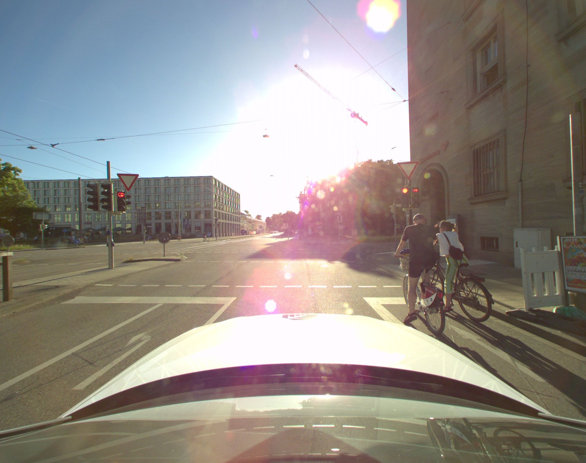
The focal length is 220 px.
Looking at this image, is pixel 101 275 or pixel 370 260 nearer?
pixel 101 275

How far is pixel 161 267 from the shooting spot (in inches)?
382

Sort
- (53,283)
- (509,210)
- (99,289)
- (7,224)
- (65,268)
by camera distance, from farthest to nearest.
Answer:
(7,224) > (65,268) > (509,210) > (53,283) > (99,289)

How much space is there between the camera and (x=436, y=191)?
44.8 feet

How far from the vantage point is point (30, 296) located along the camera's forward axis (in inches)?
202

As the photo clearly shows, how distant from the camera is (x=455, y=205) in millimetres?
10420

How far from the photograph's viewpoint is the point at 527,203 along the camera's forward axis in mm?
7146

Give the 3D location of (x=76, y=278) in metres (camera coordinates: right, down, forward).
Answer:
(-7.30, 1.57, 7.27)

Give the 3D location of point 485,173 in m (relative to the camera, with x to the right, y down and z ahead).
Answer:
(7.44, -2.19, 8.63)

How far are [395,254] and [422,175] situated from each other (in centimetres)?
1108

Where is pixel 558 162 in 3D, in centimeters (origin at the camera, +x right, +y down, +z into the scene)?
(746, -191, 626)

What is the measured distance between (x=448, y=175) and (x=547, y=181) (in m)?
4.51

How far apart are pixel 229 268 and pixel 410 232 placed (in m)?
7.31

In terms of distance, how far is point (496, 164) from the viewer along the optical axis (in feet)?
26.9

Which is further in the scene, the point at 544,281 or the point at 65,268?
the point at 65,268

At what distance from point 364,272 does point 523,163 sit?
6263mm

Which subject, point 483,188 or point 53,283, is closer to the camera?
point 53,283

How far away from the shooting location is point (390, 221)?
42.0 metres

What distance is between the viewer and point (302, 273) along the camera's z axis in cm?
817

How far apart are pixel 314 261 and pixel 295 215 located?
6761 cm

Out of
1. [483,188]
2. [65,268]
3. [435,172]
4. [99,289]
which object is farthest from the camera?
[435,172]

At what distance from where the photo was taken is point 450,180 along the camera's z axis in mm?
10771

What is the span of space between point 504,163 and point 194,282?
11.4m
